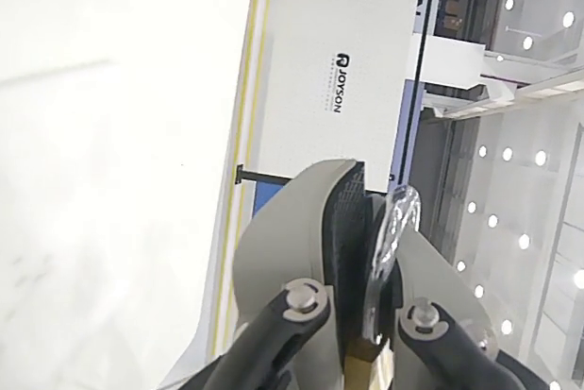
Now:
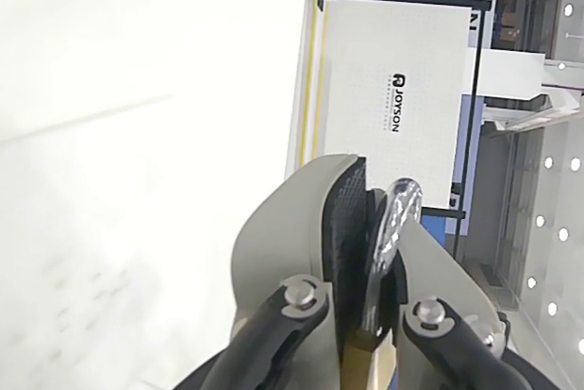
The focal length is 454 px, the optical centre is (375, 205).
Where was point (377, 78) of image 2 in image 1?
[321, 57]
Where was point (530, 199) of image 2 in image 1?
[463, 186]
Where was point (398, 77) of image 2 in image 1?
[342, 57]
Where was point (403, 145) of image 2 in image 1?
[344, 127]
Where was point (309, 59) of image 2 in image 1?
[251, 31]
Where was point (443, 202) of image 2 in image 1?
[381, 185]
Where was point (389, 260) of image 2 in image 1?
moved
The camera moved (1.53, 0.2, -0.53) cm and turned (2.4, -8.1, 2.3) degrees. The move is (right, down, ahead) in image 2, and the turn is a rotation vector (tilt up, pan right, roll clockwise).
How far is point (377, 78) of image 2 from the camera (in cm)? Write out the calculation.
Match in image 1: (321, 57)
Lens distortion: small
Corrected for the turn = (321, 57) rotated by (-2.4, 8.1, -2.3) degrees = (380, 80)
Disparity in x = 380 - 377 = 3 px, too small to triangulate
Depth by eye ≈ 308.8 cm
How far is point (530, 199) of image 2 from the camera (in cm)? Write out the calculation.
Match in image 1: (463, 186)
Lens distortion: small
Corrected for the turn = (463, 186) rotated by (-2.4, 8.1, -2.3) degrees = (531, 200)
Disparity in x = 531 - 530 = 1 px, too small to triangulate
Depth by eye ≈ 660.0 cm
